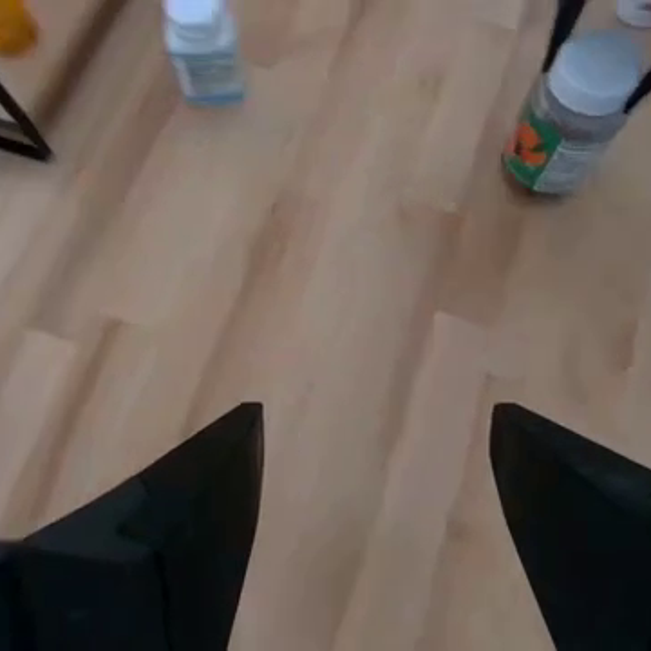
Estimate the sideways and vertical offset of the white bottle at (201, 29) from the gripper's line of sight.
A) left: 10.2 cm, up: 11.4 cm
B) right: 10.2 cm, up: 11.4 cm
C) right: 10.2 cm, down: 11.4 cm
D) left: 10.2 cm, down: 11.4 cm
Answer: A
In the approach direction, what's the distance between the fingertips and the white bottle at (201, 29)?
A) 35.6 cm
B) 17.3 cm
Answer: A
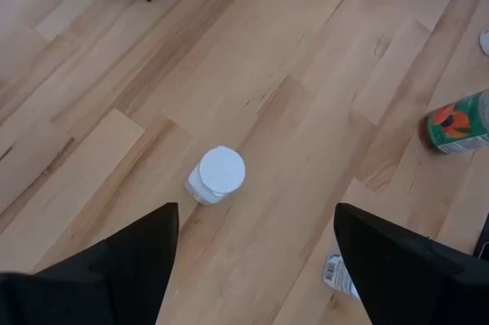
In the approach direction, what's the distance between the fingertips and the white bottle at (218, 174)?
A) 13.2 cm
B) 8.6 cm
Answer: A
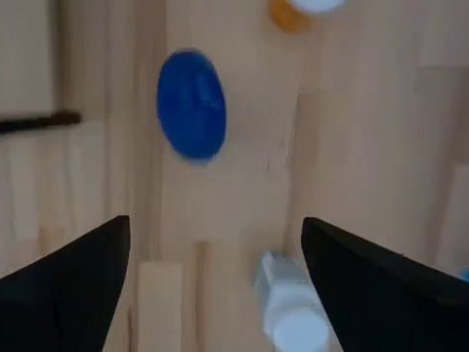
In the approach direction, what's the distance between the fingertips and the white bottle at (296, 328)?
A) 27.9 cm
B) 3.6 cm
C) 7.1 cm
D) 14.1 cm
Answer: C
